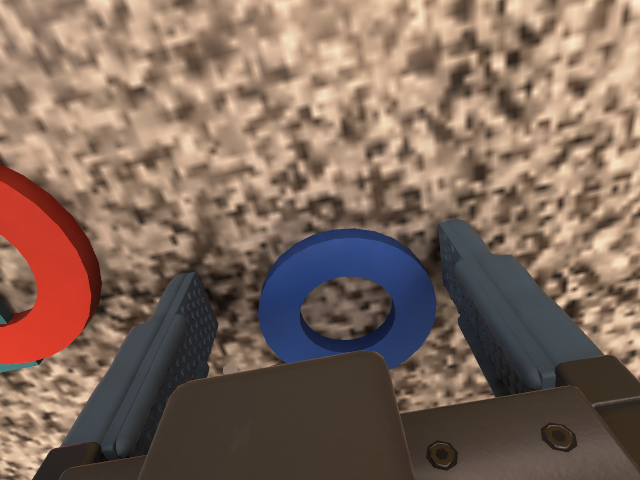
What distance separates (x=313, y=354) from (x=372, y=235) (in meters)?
0.061

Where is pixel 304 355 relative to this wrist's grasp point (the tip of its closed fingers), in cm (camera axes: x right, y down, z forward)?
(-0.7, 3.6, 1.5)

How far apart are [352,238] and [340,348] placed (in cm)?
5.7

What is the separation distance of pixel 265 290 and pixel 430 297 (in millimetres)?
67

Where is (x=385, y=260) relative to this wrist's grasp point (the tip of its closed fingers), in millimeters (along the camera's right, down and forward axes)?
(25, -7, -7)

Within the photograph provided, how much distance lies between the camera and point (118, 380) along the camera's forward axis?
106 mm

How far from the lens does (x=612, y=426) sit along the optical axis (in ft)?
0.228

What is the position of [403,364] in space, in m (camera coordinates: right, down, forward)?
(0.040, 0.060, 0.188)

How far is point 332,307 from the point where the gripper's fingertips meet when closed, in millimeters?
20

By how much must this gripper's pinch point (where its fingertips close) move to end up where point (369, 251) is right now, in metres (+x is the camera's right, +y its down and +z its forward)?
(0.018, -0.010, -0.009)

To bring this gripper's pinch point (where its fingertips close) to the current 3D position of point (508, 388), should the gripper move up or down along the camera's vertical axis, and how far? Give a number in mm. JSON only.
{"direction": "down", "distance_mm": 25}

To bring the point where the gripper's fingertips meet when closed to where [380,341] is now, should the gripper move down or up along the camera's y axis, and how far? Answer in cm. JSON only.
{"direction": "down", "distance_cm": 2.9}

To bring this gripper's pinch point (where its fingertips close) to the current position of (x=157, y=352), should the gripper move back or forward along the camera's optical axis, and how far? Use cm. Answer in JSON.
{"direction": "back", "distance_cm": 4.2}

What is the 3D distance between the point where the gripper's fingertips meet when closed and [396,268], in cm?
3.0

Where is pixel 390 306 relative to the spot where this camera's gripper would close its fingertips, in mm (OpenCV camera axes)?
(30, 14, 14)

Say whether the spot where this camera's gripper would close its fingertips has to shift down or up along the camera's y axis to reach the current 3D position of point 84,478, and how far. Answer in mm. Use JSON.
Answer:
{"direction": "down", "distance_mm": 29}

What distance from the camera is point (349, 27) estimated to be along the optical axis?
121 mm

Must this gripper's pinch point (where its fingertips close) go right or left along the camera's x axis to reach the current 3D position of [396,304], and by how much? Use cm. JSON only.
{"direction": "right", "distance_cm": 3.1}

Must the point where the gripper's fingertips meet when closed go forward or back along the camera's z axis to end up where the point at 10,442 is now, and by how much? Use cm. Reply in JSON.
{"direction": "forward", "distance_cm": 5.0}

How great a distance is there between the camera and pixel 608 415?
71mm
